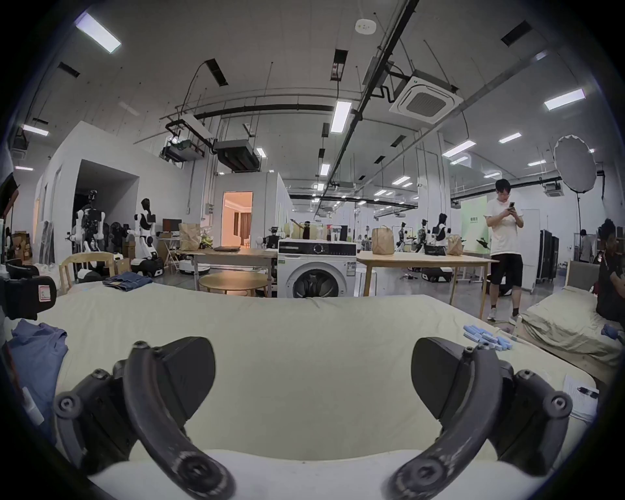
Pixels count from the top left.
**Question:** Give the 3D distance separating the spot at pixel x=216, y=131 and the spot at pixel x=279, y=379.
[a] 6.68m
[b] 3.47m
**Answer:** a

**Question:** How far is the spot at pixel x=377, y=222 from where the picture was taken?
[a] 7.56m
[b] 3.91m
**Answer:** a

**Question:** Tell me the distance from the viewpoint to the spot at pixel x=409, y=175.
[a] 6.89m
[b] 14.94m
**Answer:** a

